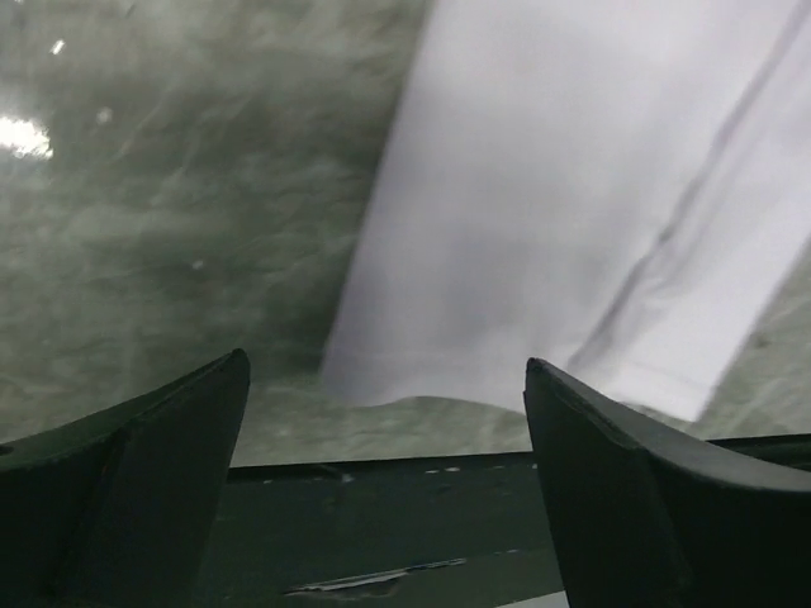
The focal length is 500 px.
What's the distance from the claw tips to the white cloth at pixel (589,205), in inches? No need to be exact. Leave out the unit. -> 4
